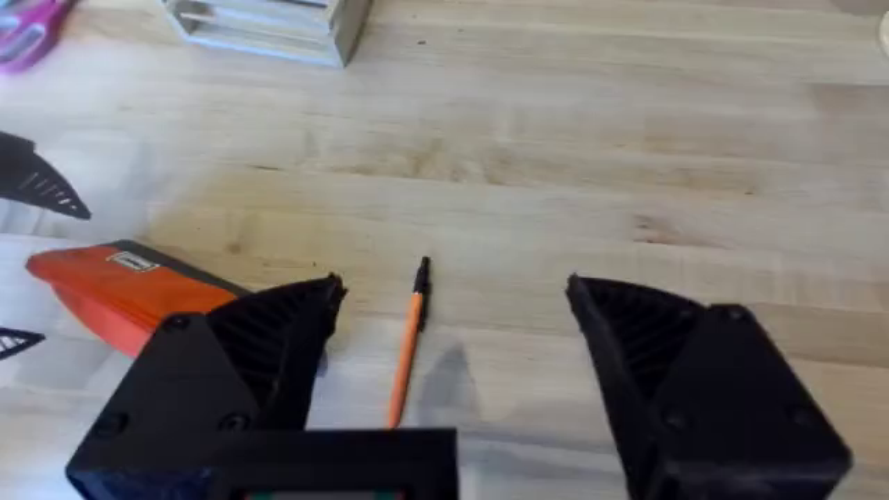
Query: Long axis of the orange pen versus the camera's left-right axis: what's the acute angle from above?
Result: 80°.
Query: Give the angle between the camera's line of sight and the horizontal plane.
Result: 72°.
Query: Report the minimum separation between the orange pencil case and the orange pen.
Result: 13.5 centimetres.
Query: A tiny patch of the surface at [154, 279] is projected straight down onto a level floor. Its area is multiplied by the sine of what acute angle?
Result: 33°.
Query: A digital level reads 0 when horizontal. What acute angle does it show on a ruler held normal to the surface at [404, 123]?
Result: 90°.
